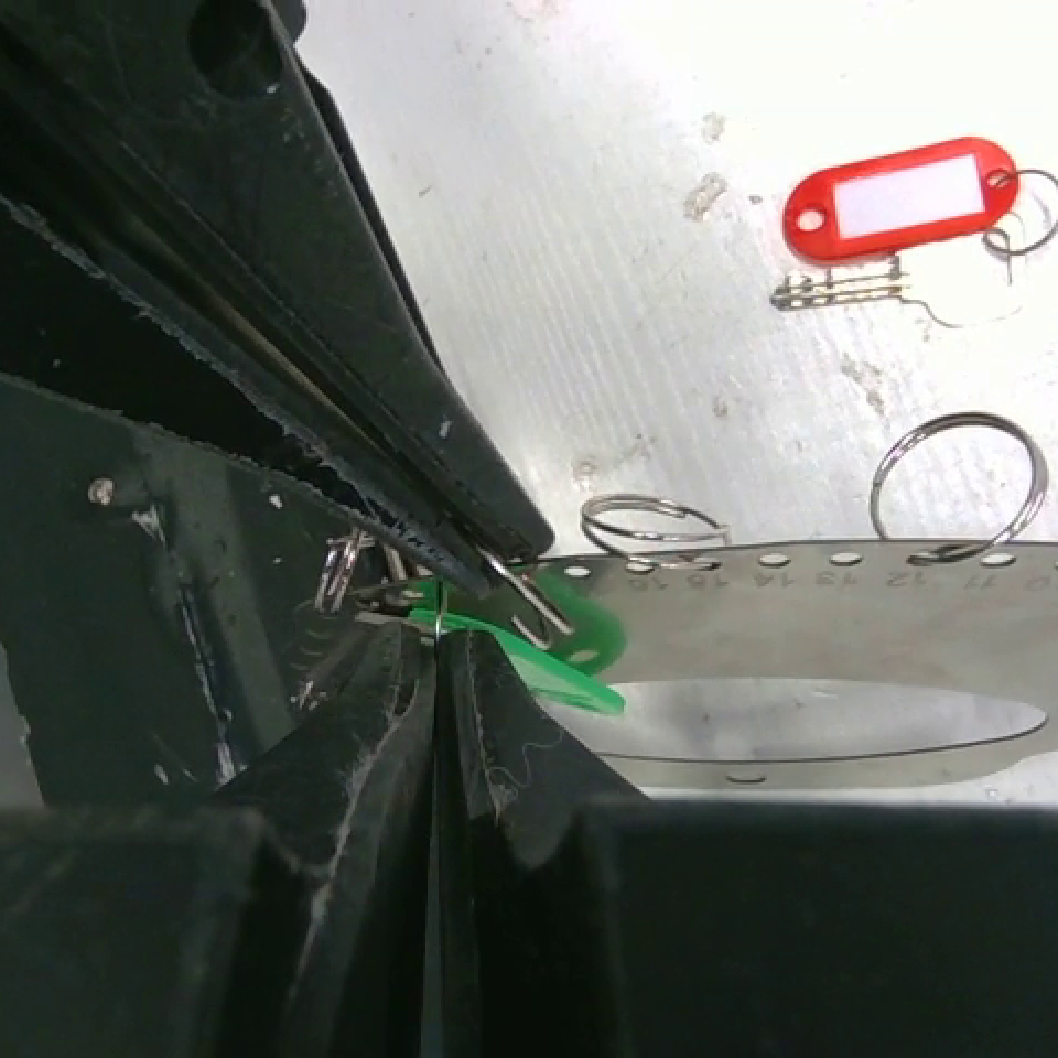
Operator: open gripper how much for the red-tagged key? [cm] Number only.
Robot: 2.2
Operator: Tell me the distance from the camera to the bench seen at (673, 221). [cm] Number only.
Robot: 23.5
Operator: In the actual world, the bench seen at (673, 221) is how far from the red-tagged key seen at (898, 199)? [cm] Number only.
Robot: 5.1
